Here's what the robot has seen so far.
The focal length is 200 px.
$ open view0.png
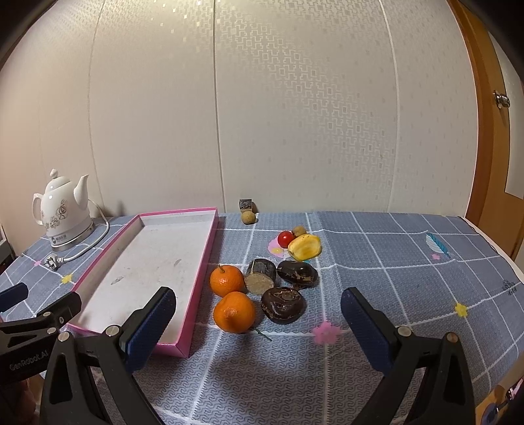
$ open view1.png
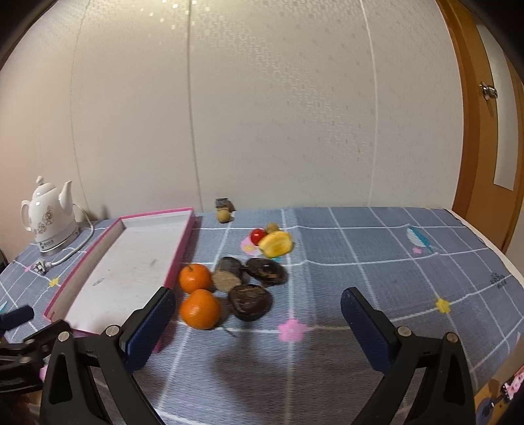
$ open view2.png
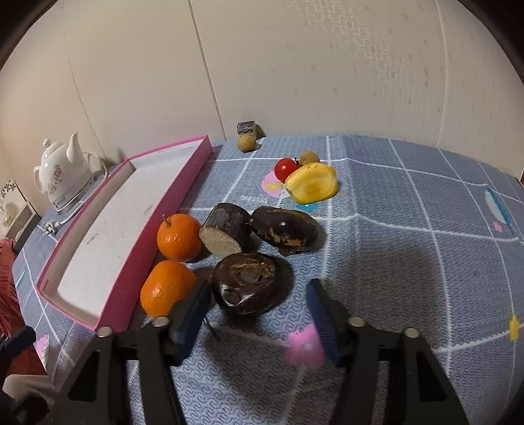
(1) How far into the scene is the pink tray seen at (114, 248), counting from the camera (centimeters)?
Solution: about 18.9 cm
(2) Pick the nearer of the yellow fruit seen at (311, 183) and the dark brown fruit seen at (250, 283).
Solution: the dark brown fruit
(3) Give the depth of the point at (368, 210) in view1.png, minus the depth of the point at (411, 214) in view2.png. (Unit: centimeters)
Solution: 26.2 cm
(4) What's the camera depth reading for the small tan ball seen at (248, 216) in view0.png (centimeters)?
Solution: about 38.8 cm
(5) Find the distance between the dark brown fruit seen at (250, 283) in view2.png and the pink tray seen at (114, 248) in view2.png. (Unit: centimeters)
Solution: about 17.7 cm
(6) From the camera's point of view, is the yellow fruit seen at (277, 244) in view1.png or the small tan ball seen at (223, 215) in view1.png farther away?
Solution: the small tan ball
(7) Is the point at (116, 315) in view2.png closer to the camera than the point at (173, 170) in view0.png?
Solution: yes
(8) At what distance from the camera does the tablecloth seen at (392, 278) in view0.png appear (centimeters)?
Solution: about 23.0 cm
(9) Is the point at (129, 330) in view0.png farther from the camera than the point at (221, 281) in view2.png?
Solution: no
